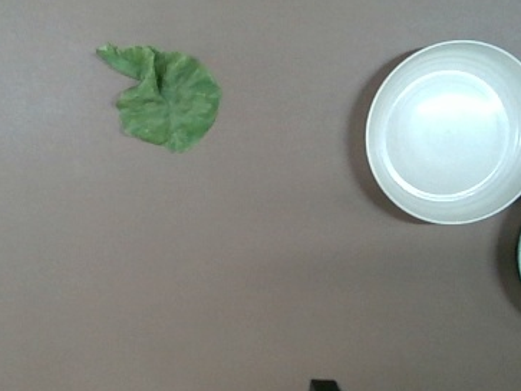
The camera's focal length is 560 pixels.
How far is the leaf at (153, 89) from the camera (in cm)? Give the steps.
Physical size ≈ 9.9 cm
Edges: (138, 137), (167, 51)
Apparent size = √((167 − 138)² + (137 − 51)²) = 91 px
Depth = focal length × physical size / apparent size = 560 × 9.9 / 91 = 60.9 cm
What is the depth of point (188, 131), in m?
0.621
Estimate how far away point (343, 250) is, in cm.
63.7
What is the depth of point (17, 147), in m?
0.626
